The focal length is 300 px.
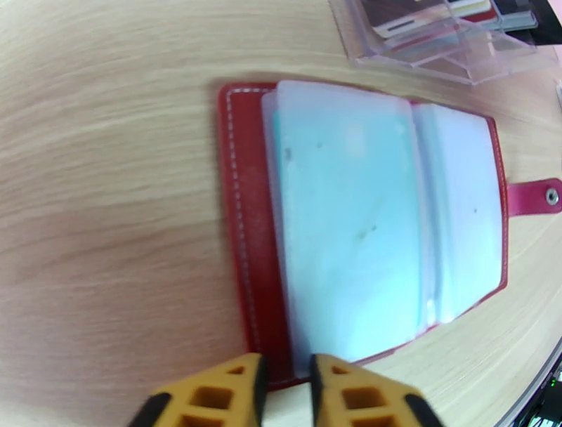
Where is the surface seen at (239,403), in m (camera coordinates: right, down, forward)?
(-0.011, 0.045, 0.061)

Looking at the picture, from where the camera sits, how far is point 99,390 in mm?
74

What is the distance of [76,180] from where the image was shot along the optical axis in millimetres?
74

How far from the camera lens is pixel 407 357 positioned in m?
0.117

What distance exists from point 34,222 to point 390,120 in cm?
13.0

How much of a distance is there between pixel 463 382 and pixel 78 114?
0.237 meters

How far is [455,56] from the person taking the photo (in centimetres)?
13.1

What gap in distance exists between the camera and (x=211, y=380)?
69 mm

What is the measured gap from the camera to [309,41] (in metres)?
0.100

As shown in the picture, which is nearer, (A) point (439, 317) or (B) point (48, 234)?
(B) point (48, 234)

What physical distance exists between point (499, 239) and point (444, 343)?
6.5 cm

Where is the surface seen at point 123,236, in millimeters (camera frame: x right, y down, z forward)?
(-49, 5, 80)

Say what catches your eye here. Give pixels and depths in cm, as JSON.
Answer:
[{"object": "card holder", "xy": [242, 239], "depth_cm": 8.9}, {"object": "counter", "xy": [105, 211], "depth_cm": 7.8}]

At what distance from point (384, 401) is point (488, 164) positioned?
132 millimetres

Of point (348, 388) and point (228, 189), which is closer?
point (348, 388)

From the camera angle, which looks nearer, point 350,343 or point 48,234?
point 48,234

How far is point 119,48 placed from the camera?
7.6 centimetres

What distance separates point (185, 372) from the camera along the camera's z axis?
8.6 centimetres
